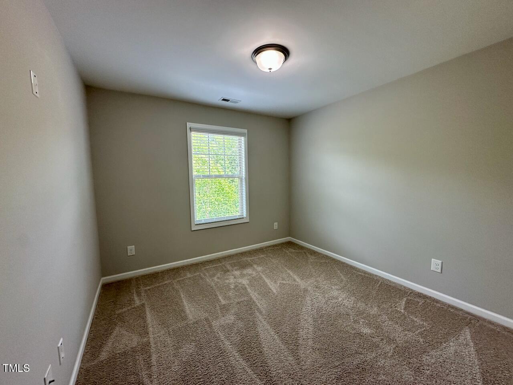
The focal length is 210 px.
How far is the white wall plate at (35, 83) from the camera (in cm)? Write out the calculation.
Edges: (33, 71), (35, 96)
Real span ≈ 12.9 cm
Apparent span = √((35 − 33)² + (96 − 71)²) = 25 px
Depth = focal length × real span / apparent span = 210 × 12.9 / 25 = 108.4 cm
